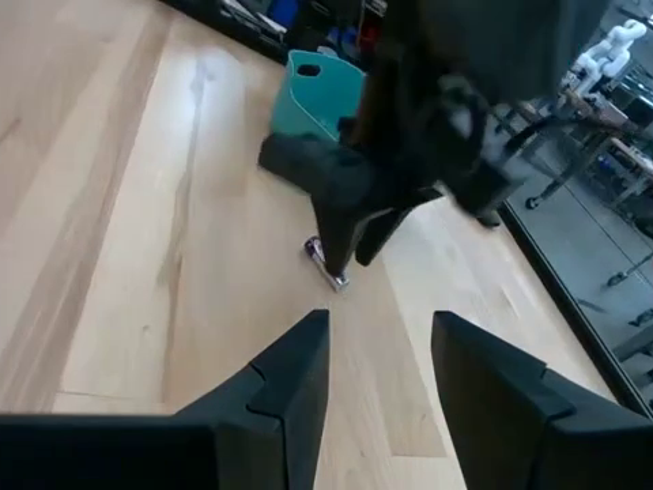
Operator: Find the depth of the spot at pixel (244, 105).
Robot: Somewhere near 49.9cm.
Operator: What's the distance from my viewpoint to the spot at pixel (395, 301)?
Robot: It's roughly 38.9cm from the lens.
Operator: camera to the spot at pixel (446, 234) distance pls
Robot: The depth is 55.0cm.
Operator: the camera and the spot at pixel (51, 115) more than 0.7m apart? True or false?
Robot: False
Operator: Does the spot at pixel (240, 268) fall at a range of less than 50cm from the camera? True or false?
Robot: True
